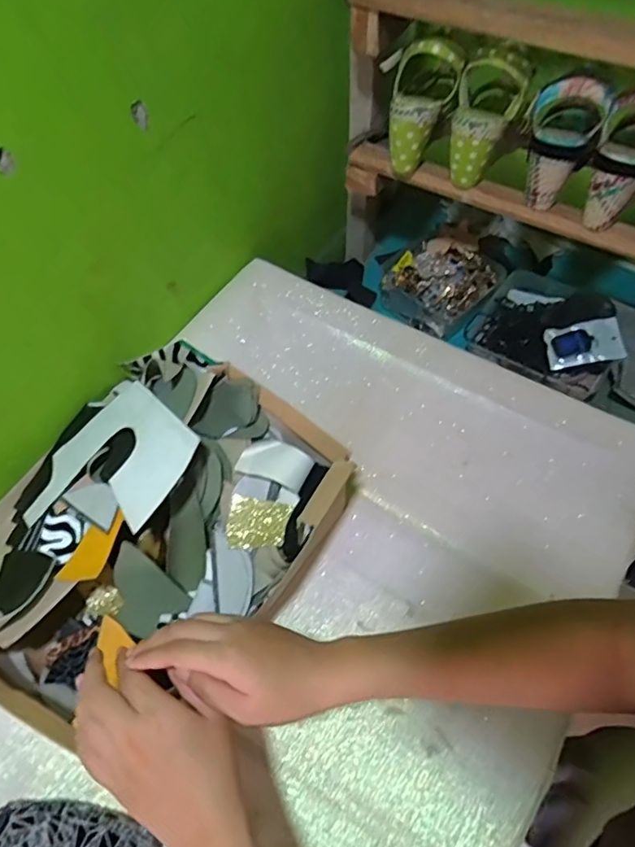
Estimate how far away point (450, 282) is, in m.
0.872
